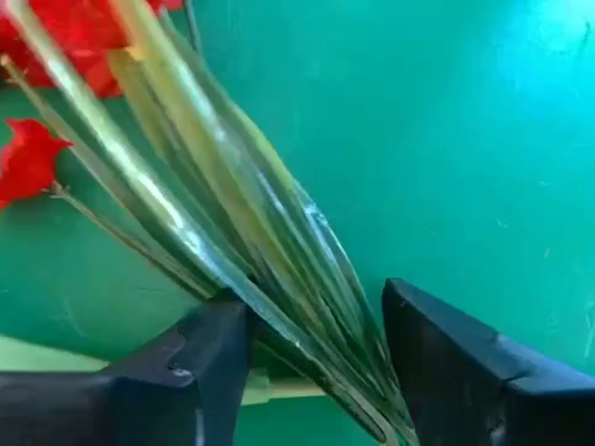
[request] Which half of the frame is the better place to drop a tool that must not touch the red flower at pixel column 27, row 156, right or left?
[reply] Right
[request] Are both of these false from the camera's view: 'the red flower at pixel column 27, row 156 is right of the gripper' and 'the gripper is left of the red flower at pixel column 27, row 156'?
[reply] Yes
